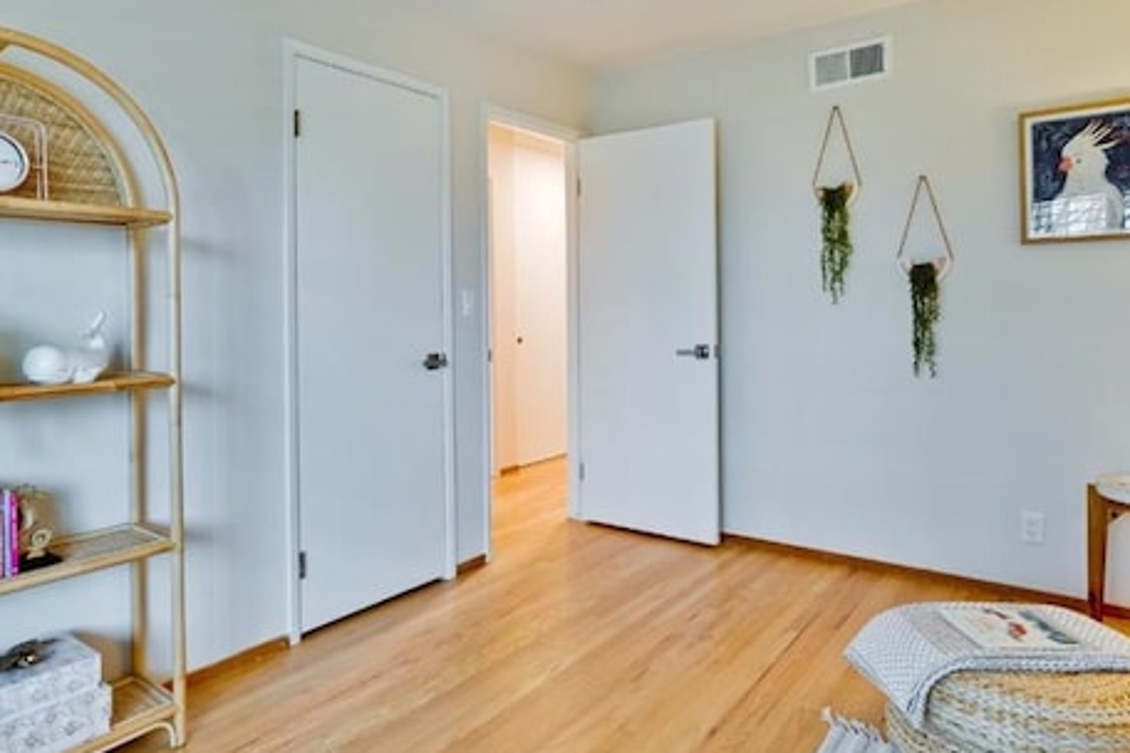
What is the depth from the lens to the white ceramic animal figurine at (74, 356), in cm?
185.1
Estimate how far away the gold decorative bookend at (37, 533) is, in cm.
179.9
